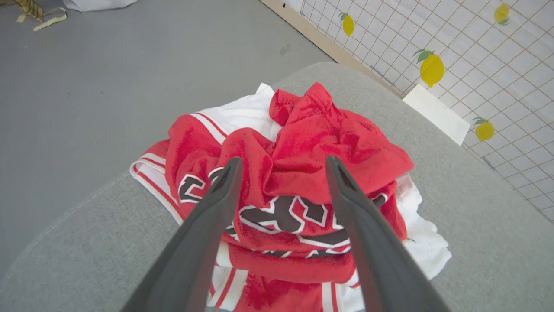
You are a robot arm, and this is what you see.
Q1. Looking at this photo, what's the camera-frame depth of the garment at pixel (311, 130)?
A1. Approximately 19.8cm.

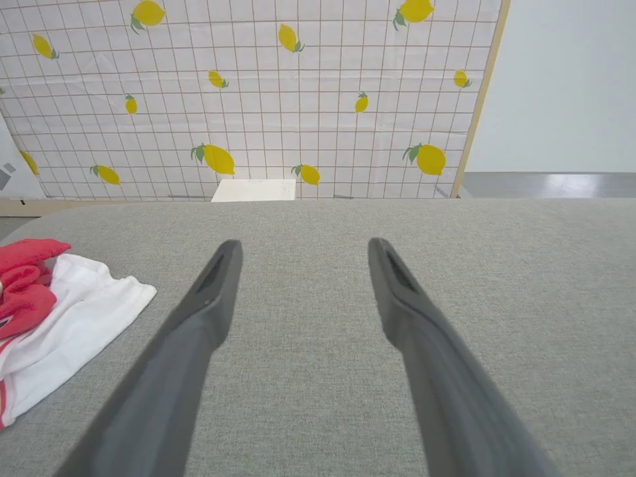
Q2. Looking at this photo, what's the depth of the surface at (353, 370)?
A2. Approximately 22.3cm.

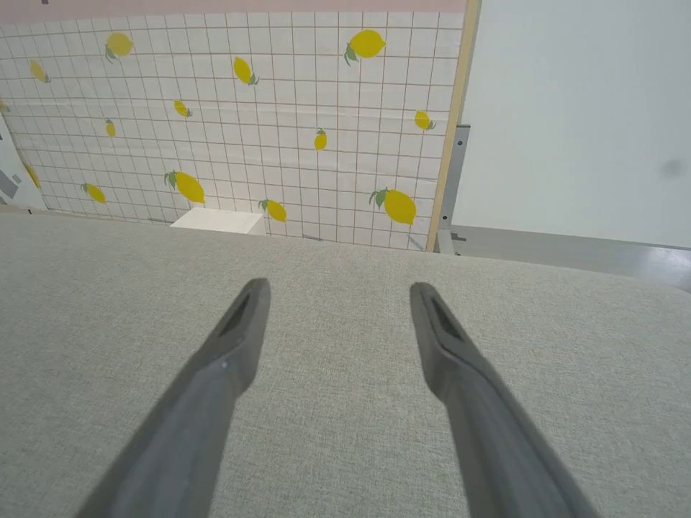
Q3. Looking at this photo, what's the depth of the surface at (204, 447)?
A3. Approximately 6.8cm.

